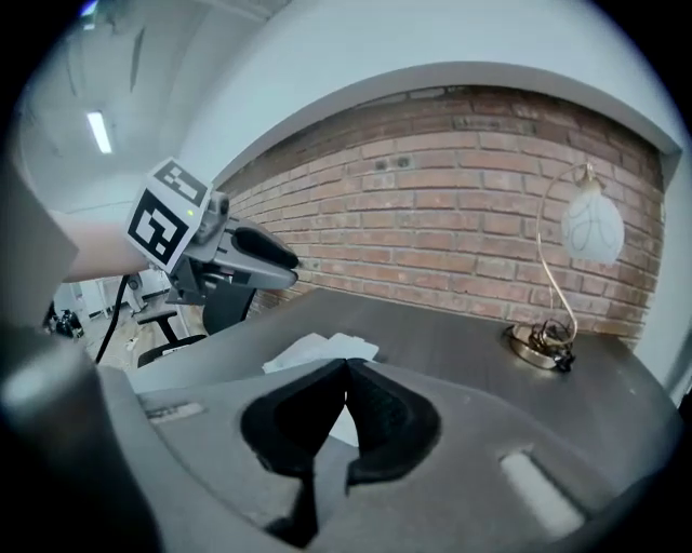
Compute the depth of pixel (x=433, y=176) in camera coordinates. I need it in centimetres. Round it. 40 centimetres
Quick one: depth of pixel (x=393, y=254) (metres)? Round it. 0.53 metres
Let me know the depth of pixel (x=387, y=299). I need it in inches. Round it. 22 inches
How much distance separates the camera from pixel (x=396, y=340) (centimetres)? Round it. 35 centimetres
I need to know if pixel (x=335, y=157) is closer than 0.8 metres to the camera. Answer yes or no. yes
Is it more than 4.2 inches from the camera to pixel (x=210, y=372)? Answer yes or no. yes
